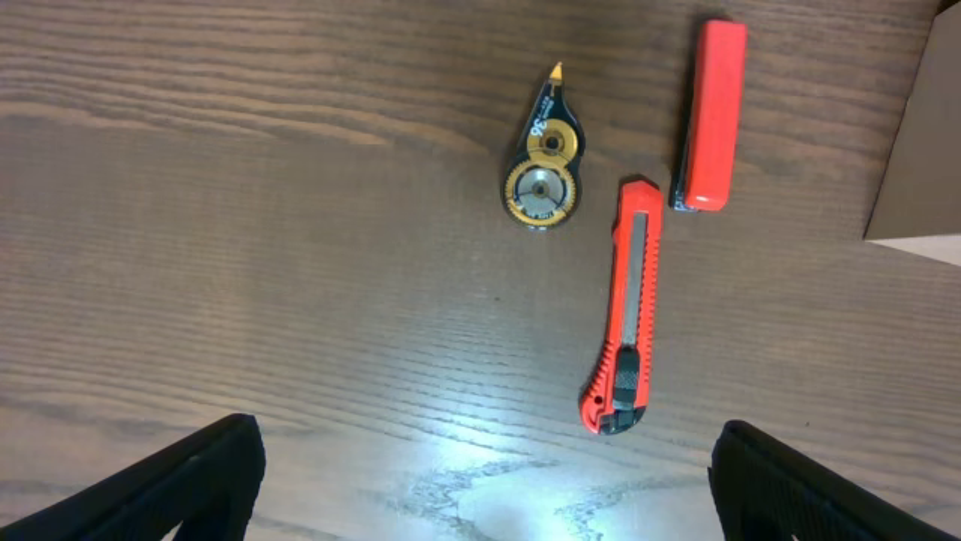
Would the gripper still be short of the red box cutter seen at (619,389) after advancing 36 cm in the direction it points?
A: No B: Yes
A
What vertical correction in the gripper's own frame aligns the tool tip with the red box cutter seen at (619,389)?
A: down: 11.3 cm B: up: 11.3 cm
A
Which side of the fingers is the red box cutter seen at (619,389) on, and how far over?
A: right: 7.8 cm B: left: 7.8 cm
A
